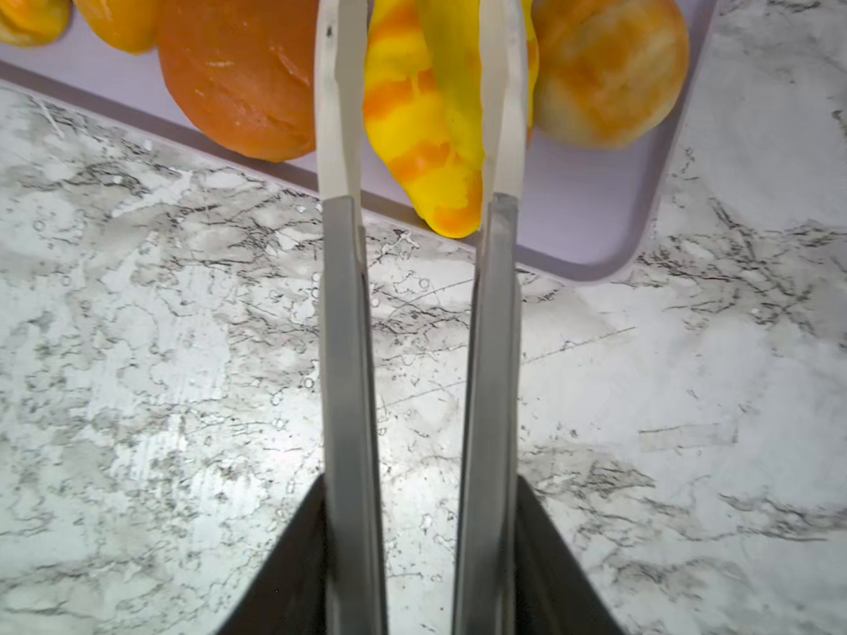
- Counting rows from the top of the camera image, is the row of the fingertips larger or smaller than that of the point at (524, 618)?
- Smaller.
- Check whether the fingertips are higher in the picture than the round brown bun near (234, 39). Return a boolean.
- False.
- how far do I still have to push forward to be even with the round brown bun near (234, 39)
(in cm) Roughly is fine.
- 14 cm.
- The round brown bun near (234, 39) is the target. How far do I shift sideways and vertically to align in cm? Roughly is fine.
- 8 cm left and 8 cm up.
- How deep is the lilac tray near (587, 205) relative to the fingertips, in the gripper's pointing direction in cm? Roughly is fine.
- 16 cm.
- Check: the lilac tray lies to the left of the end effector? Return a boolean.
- False
